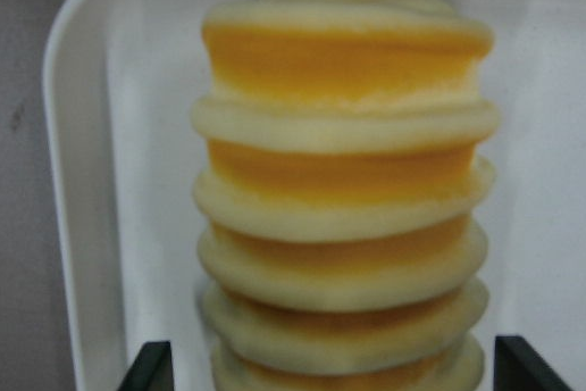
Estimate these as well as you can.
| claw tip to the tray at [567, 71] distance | 102mm |
